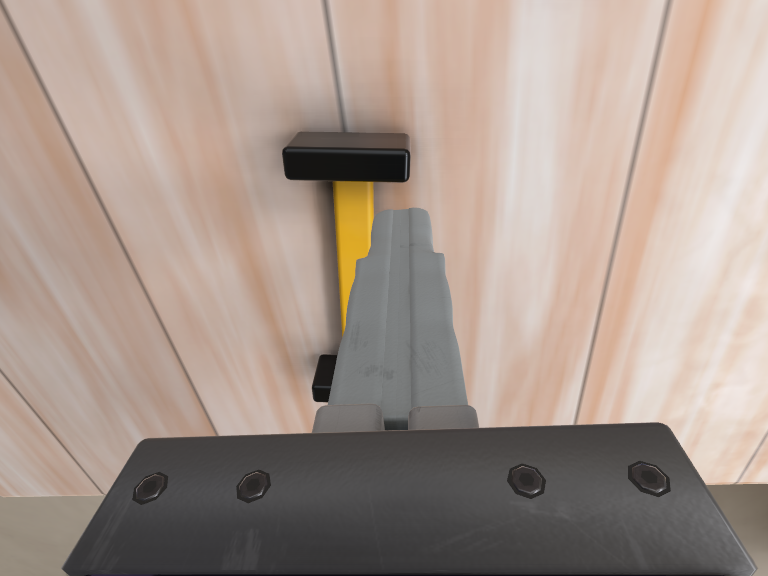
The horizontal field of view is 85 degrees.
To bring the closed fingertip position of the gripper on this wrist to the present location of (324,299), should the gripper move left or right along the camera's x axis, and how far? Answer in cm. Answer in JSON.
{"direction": "left", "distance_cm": 4.4}

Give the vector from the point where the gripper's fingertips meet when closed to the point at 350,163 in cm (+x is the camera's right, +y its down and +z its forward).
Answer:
(-2.2, -3.0, 1.4)

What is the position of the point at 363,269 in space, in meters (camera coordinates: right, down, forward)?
(-0.006, -0.006, 0.125)

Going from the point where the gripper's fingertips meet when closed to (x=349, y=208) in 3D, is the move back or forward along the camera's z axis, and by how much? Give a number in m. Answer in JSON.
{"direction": "forward", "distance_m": 0.047}

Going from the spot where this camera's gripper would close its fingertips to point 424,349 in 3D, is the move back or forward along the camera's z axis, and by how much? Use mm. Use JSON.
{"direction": "back", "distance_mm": 74}

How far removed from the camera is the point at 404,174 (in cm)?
18.2

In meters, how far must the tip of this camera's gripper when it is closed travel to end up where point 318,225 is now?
0.080

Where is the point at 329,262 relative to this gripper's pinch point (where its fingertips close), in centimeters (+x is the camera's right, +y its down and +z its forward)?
(-3.9, 0.9, 7.9)

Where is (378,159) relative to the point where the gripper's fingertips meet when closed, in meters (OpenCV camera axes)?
(-0.010, -0.031, 0.012)

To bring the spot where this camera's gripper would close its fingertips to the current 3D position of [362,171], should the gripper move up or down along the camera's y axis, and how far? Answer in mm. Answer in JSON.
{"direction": "up", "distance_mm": 27}

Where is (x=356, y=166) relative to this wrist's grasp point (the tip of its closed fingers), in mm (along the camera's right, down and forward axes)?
(-19, -29, 15)

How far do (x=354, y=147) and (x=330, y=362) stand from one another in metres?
0.148

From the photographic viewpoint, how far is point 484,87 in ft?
0.626

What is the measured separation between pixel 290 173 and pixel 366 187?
0.040 metres

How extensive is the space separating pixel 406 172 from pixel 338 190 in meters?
0.042

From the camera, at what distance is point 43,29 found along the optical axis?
0.609 ft

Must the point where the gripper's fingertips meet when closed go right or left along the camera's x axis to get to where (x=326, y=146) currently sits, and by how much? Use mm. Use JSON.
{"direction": "left", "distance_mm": 32}

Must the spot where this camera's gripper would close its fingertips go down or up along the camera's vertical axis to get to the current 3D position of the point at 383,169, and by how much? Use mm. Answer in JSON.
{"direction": "up", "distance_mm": 28}

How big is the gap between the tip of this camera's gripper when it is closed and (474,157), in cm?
7.0

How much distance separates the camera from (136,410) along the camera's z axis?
327mm
